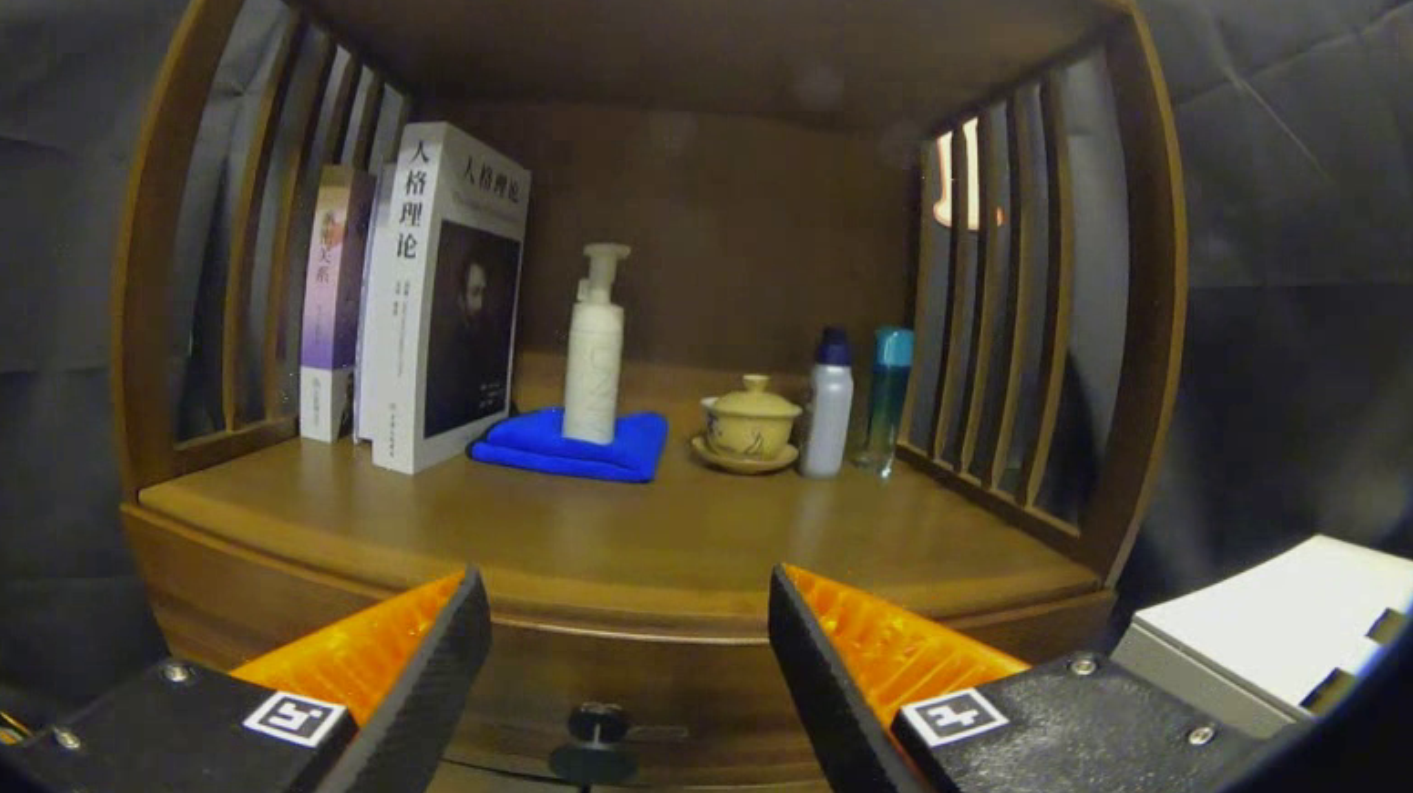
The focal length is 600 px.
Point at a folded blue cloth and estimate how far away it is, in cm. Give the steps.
Pixel: (562, 449)
Endpoints: (480, 438), (661, 448)
Span in pixels = sqrt((661 - 480)^2 + (448 - 438)^2) = 181 px
True span ≈ 13.7 cm
Depth = focal length * true span / span in pixels = 600 * 13.7 / 181 = 45.4 cm
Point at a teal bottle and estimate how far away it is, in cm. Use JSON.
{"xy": [883, 392], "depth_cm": 47.6}
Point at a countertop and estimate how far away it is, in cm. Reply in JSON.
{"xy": [577, 547], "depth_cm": 30.1}
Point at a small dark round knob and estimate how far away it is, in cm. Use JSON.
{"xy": [598, 724], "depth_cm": 22.0}
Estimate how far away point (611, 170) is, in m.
0.568
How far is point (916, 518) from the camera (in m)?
0.352
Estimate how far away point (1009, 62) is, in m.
0.330
